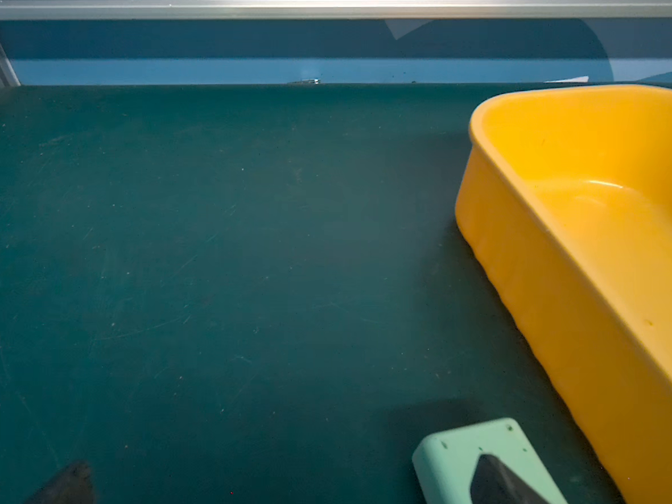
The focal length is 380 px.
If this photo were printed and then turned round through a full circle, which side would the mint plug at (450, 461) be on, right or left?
Right.
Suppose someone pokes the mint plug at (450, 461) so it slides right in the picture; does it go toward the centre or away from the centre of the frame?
Away from the centre.
